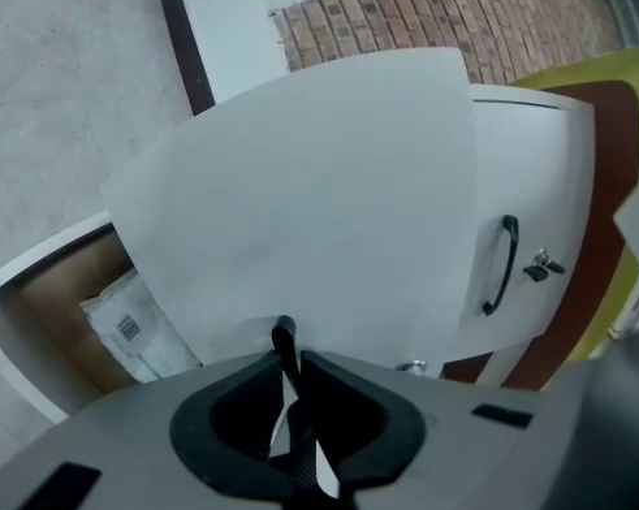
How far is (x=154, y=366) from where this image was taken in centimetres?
18.6

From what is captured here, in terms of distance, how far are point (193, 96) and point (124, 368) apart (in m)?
0.787

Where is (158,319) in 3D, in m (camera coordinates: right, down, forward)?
(-0.214, 0.089, 0.205)

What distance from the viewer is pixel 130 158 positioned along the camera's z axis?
28.9 centimetres

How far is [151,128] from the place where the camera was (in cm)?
34.4

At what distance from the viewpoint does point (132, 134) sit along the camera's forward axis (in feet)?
0.941

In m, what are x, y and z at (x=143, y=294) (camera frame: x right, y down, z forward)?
(-0.224, 0.052, 0.192)

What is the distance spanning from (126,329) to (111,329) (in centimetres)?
2.0

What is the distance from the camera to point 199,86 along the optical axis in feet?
1.520

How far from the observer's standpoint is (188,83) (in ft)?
1.487

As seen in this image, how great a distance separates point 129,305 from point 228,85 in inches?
27.31

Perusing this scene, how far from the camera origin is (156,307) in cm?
20.7

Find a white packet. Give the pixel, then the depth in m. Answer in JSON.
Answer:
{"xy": [128, 328], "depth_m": 0.162}

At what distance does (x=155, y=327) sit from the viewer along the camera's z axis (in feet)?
0.652
